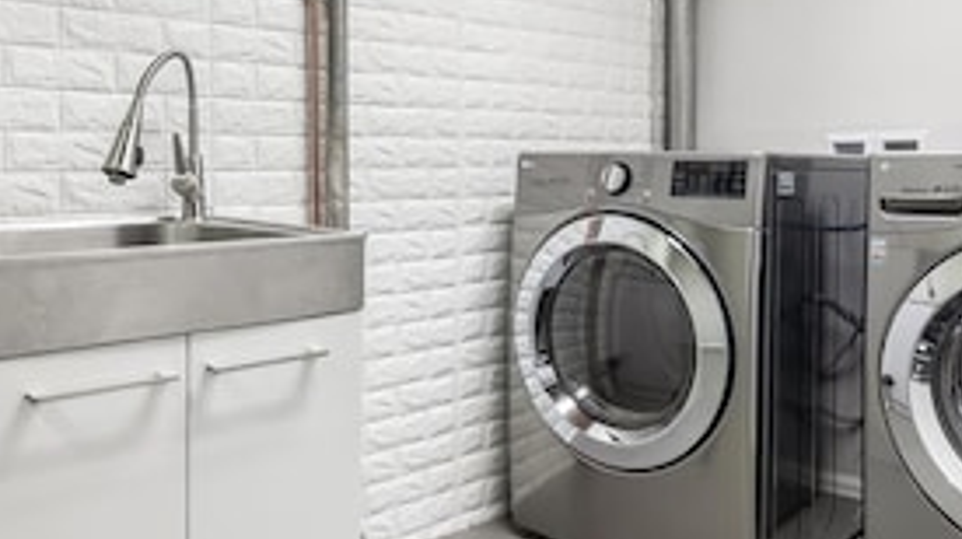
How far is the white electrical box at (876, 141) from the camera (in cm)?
309.5
